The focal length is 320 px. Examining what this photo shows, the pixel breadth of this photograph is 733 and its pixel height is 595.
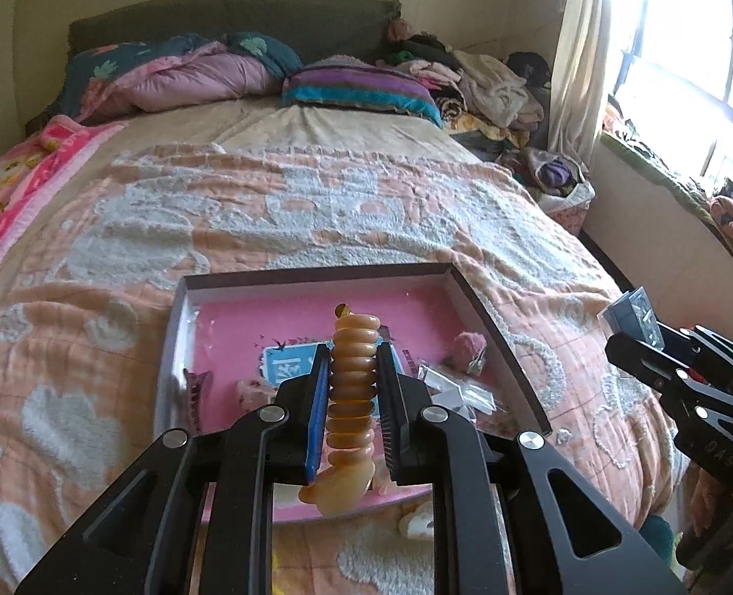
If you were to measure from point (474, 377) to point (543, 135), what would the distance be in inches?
72.36

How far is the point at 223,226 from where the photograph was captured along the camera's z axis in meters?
0.395

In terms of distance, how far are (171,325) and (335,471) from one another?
0.695 feet

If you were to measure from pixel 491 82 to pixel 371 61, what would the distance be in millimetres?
732

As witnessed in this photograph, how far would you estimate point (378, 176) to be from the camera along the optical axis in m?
0.598

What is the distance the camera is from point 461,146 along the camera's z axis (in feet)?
2.947

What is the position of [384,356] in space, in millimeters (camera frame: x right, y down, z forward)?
(6, 21, 108)

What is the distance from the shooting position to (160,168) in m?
0.471

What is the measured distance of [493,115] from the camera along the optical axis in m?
1.409

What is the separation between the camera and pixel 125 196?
411mm

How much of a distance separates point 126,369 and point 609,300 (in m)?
0.655

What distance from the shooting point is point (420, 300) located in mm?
359

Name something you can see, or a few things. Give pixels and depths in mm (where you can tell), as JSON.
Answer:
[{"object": "shallow box", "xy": [480, 314], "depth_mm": 322}, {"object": "amber beaded bracelet", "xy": [353, 388]}, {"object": "dark pink hair clip", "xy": [197, 393], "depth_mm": 207}, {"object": "folded quilt", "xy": [198, 76], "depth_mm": 819}]

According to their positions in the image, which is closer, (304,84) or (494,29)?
(304,84)

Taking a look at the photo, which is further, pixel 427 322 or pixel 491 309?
pixel 491 309

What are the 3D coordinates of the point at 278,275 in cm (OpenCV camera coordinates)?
(-8.8, -2.1, 31.0)

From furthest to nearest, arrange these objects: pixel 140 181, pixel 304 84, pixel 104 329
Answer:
pixel 304 84
pixel 140 181
pixel 104 329

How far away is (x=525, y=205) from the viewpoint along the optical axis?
2.113 feet
